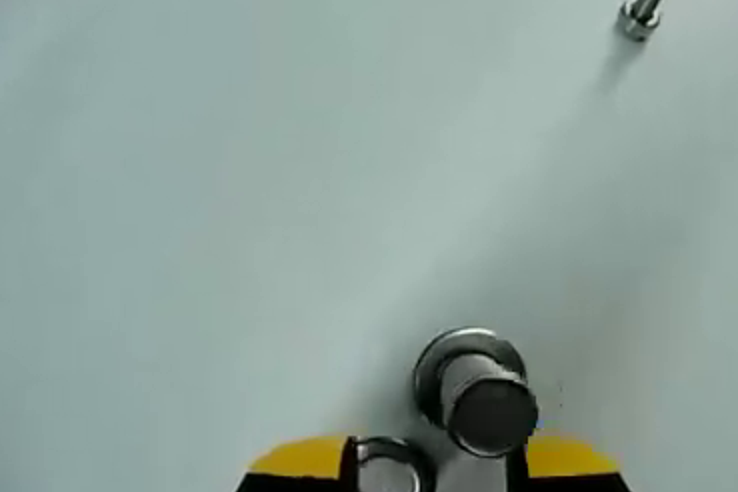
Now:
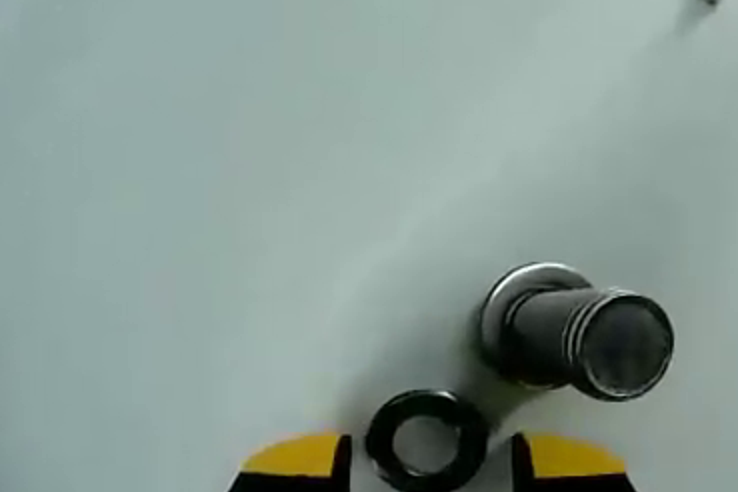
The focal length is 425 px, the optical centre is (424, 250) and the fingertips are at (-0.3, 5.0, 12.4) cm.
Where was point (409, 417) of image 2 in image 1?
[370, 459]
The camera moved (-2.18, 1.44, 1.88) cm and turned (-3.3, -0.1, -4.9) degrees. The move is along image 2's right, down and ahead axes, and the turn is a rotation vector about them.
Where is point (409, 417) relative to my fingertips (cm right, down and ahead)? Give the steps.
Match in image 1: (370, 459)
Lens distortion: too large to triangulate
Depth ≈ 12.2 cm
Right of the camera ≈ -0.5 cm
Down from the camera ≈ 5.1 cm
From the fingertips = (right, down, depth) - fingertips = (-0.5, 5.1, 12.2) - (-0.3, 5.0, 12.4) = (-0.2, 0.1, -0.2) cm
Between the fingers? yes
